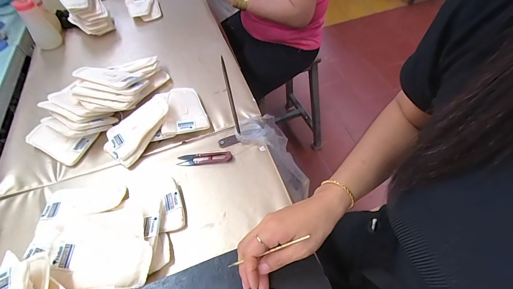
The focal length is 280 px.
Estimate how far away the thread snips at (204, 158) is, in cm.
51.2
